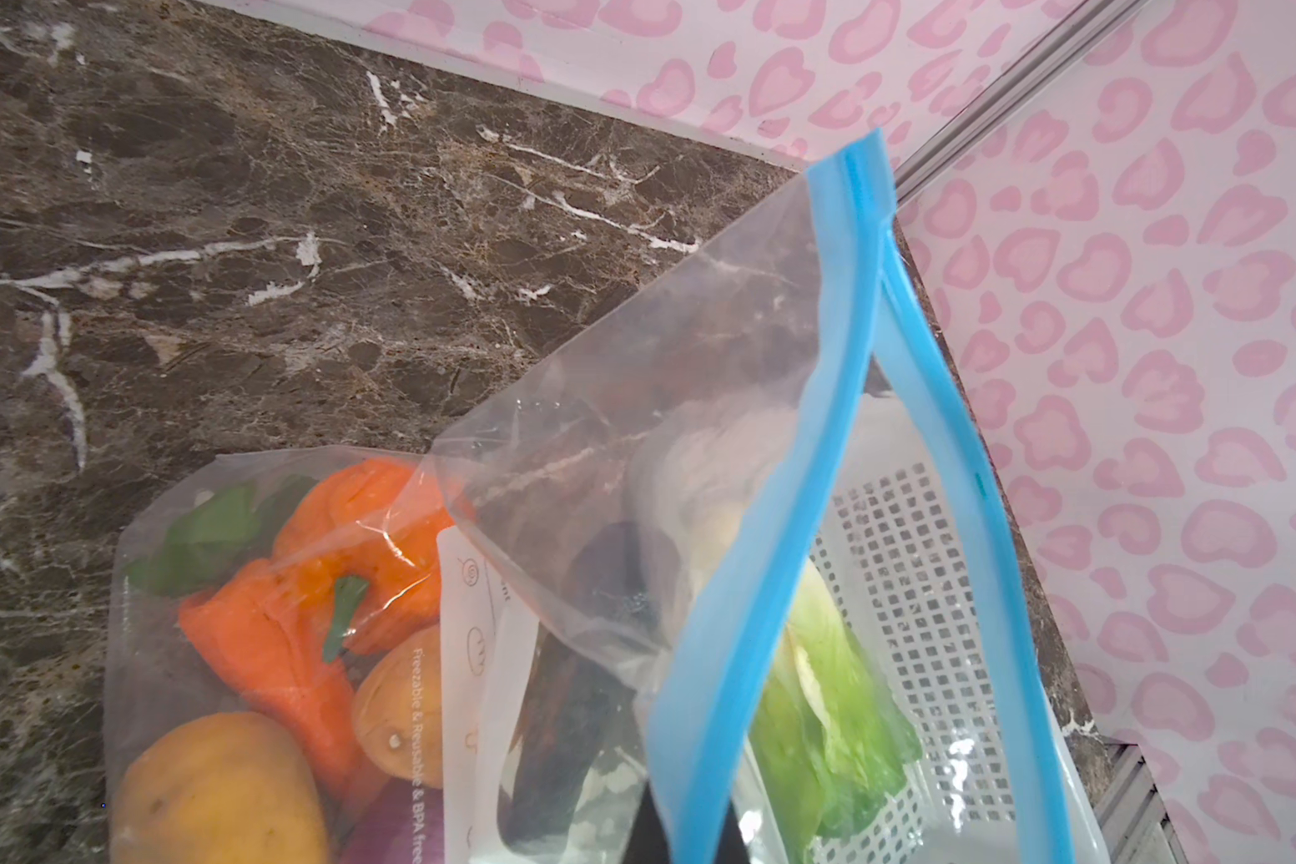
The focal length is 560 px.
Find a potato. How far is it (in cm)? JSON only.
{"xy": [221, 842], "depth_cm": 18.8}
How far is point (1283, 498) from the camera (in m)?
0.55
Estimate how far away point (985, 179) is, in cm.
72.7
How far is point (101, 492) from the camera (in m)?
0.24
